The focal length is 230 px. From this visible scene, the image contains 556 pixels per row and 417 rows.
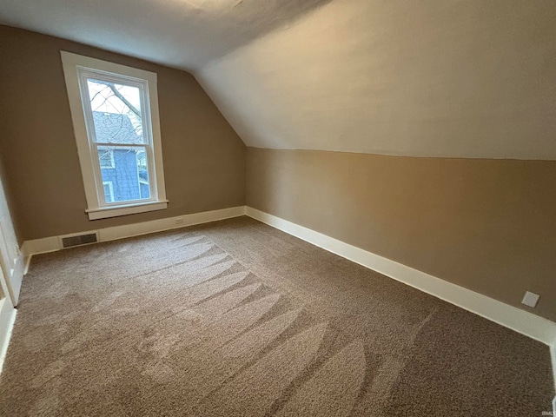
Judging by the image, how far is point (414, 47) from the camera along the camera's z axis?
1.40 m

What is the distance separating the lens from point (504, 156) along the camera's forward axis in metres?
1.69

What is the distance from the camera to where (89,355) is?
1.39m

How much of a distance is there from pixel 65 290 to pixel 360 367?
7.78ft

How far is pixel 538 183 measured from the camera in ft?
5.23

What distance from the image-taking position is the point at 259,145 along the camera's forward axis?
3.71 metres

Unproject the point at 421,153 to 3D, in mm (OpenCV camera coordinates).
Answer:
(1276, -490, 2072)

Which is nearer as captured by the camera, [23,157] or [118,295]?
[118,295]

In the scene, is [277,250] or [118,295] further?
[277,250]

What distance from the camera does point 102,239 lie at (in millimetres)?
2893

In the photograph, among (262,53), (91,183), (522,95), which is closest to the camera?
(522,95)

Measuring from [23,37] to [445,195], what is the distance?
4.07m

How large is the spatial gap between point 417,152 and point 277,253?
1.79 meters

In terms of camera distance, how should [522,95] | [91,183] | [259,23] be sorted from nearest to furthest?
[522,95] → [259,23] → [91,183]

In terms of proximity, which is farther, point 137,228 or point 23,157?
point 137,228

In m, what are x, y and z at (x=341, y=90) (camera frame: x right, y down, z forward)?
(0.54, -1.00, 1.98)

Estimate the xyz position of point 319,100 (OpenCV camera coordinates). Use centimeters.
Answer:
(39, -103, 222)

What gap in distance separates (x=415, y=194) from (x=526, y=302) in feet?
3.60

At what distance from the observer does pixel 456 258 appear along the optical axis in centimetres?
202

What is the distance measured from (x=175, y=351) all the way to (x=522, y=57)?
2505 mm

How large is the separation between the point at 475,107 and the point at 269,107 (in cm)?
192

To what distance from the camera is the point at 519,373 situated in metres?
1.42

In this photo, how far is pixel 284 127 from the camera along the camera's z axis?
9.58 ft
